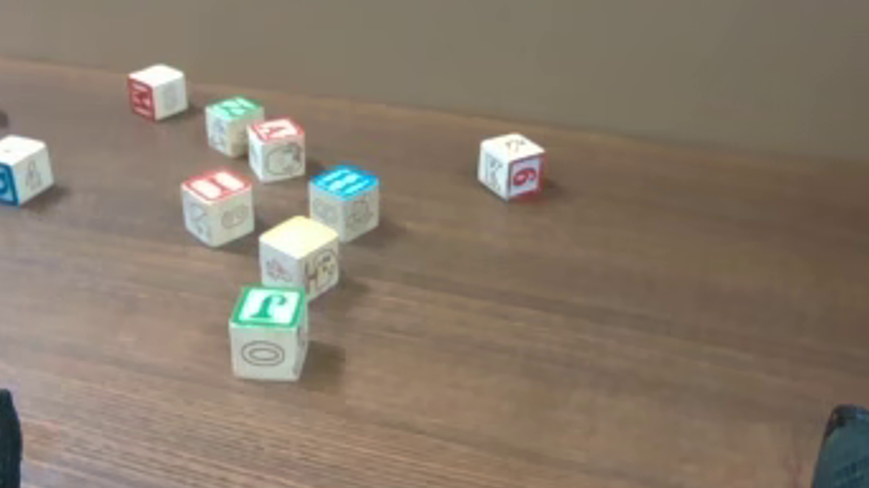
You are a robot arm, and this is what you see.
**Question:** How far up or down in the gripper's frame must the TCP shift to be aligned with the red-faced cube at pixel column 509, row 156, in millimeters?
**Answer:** Down 151 millimeters

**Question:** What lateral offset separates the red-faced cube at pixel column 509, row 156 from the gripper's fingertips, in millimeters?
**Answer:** Right 54 millimeters

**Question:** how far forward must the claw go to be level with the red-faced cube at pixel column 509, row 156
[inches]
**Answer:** 15.6 inches

